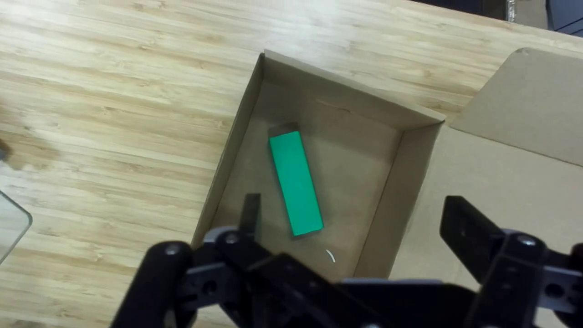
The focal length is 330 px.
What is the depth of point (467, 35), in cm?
32.3
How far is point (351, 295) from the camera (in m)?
0.08
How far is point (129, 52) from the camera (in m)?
0.30
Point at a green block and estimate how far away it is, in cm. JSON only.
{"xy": [290, 161], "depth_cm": 29.4}
